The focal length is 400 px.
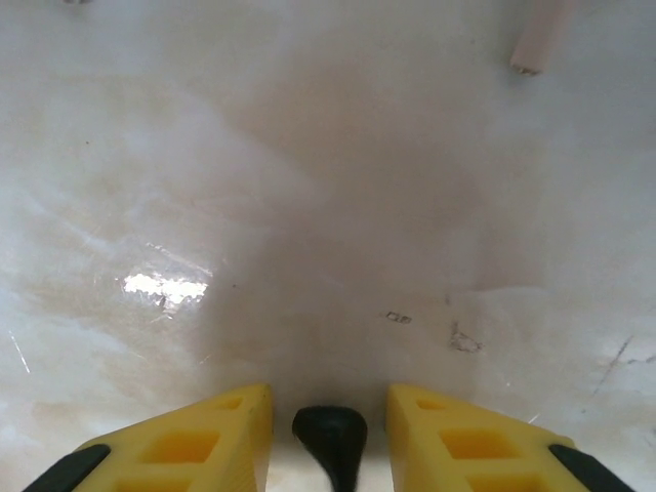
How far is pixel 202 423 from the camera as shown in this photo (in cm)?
7.2

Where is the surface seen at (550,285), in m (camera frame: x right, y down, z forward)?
(0.046, 0.007, 0.083)

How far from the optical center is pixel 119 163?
0.257 feet

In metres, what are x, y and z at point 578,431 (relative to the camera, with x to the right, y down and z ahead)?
(0.058, 0.042, 0.092)

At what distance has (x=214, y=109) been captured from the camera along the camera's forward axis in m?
0.075

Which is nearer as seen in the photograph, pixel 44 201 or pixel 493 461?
pixel 493 461

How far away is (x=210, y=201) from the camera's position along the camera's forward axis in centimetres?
8.0

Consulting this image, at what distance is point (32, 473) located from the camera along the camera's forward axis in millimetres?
100

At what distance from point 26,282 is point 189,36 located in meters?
0.062

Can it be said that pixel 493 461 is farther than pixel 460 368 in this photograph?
No

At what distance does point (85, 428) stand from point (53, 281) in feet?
0.124

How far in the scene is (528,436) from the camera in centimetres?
6.6

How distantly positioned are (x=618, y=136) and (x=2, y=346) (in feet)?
0.446

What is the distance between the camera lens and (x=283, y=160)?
77mm

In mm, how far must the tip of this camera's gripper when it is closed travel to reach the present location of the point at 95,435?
58

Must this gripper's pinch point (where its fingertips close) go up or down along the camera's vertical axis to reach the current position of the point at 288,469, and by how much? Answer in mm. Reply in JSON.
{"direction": "down", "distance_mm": 18}

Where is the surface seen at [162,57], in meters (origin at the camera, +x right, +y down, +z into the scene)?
(-0.030, -0.035, 0.073)

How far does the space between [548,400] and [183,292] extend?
84mm

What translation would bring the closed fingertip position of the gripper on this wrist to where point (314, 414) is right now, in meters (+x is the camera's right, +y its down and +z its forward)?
(-0.004, 0.000, -0.006)

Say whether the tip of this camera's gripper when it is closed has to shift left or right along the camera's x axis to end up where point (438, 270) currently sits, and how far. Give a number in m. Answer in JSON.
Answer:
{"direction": "right", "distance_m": 0.022}

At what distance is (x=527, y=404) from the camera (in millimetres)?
90

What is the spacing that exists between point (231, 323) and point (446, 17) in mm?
72

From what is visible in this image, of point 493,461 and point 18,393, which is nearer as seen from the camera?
point 493,461

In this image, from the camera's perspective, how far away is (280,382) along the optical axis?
91mm

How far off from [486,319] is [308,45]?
0.212 ft
